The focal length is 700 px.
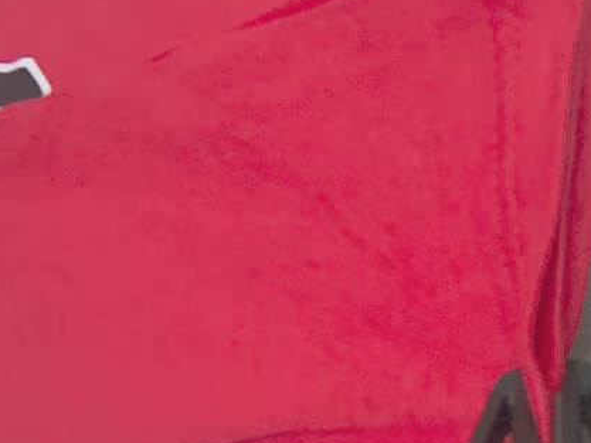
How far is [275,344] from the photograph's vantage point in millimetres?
133

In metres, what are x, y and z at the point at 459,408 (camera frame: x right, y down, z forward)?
(0.024, 0.028, 0.103)

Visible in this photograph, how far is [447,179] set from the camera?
0.118m

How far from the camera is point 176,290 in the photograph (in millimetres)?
151

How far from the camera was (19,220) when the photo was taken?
7.13 inches

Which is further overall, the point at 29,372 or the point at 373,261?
the point at 29,372

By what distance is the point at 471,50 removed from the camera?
0.120 metres

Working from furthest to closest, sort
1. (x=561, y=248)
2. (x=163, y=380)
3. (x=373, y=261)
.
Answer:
(x=163, y=380), (x=373, y=261), (x=561, y=248)

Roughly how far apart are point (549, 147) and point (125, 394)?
9.6 cm

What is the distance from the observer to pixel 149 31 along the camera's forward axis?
17.5 cm

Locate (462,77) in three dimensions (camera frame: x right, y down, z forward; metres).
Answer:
(0.028, -0.025, 0.120)

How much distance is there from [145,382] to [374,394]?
0.174 feet

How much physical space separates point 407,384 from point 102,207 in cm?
8.3

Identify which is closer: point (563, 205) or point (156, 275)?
point (563, 205)

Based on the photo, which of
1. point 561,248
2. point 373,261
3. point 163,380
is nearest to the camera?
point 561,248

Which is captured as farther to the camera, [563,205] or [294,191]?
[294,191]

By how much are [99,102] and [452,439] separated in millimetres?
105

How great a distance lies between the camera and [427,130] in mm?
123

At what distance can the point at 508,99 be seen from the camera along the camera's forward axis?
11.3cm

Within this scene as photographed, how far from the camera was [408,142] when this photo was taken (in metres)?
0.125

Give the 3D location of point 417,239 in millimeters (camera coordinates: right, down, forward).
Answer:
(20, 3, 119)

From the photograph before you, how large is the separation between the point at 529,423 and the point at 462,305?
31 mm

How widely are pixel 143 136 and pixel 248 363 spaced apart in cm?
5.3
